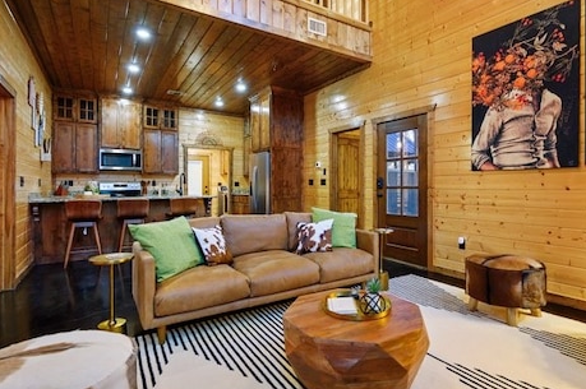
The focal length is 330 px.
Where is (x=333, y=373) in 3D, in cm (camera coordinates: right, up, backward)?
(20, -84, -156)

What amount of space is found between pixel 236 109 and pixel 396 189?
4.96 meters

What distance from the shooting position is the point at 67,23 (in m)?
4.07

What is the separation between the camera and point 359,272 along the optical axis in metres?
3.25

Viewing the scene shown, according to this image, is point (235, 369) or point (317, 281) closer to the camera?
point (235, 369)

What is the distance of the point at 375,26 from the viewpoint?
16.2ft

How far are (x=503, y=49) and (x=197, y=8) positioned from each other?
327 cm

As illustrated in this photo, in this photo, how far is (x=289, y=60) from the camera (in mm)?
4993

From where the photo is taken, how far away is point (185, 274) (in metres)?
2.63

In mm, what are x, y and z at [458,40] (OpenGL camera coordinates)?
(1972, 1828, -3715)

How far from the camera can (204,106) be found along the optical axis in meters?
8.05

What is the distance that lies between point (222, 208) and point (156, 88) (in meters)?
3.63

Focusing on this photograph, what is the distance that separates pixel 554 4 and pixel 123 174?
25.3 feet

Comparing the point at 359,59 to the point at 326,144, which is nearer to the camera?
the point at 359,59

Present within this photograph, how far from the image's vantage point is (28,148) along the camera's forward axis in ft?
15.5

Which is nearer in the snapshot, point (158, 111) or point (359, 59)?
point (359, 59)

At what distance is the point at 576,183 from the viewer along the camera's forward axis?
9.02 feet

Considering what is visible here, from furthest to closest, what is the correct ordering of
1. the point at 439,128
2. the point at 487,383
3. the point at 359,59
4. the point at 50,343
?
the point at 359,59
the point at 439,128
the point at 487,383
the point at 50,343

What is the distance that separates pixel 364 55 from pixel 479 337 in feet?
13.5

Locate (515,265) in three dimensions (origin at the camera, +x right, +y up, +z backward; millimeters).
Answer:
(1793, -574, -2494)

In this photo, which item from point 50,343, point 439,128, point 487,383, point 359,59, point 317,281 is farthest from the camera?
point 359,59

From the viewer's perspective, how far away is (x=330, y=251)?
330cm

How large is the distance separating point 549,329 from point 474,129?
214 cm
